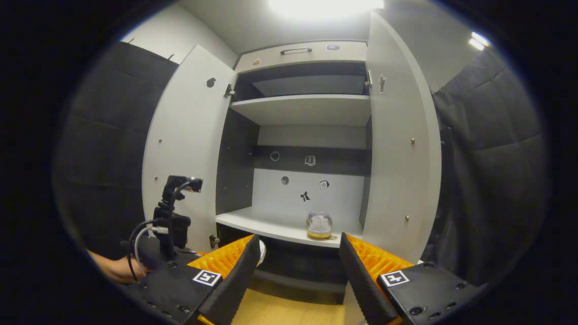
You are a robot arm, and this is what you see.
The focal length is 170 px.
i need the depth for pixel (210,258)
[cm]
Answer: About 8.8 centimeters
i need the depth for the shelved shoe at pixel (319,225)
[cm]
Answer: About 38.5 centimeters
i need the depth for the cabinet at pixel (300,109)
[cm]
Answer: About 53.5 centimeters
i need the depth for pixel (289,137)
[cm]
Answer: About 72.2 centimeters
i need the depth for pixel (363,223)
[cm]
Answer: About 47.2 centimeters
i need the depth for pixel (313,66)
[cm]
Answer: About 45.6 centimeters
